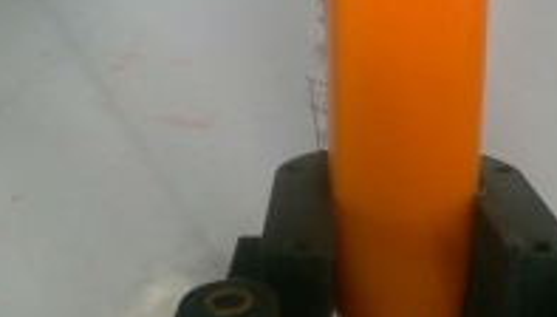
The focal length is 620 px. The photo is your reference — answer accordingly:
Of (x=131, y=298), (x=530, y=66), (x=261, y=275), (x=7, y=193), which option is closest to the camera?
(x=261, y=275)

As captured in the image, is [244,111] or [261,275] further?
[244,111]

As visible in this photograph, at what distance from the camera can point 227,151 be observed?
0.713ft

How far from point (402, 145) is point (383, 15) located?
0.70 inches

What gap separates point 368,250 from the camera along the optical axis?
0.289 feet

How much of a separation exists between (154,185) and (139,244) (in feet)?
0.070

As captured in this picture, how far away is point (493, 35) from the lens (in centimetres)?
19.8

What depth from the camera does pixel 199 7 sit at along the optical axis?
0.235 m

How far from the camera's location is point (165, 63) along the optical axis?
9.18 inches

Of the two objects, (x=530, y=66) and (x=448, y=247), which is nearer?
(x=448, y=247)

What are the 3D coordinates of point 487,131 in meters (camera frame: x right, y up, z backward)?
(0.067, 0.009, -0.191)

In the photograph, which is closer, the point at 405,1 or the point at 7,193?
the point at 405,1

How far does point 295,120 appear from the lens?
0.212 metres

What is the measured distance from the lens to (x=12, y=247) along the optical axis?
233mm

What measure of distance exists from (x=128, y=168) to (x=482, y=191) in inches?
6.36

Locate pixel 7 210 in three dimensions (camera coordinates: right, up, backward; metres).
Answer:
(-0.100, -0.020, -0.238)

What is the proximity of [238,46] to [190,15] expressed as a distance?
0.080 ft

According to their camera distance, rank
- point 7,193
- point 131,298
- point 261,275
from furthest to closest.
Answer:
point 7,193 > point 131,298 > point 261,275

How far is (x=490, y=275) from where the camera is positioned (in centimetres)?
8.0

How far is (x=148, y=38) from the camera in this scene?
0.782ft

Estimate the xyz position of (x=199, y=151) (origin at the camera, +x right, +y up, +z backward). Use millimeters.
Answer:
(-27, 2, -221)

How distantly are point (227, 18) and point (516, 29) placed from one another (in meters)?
0.103
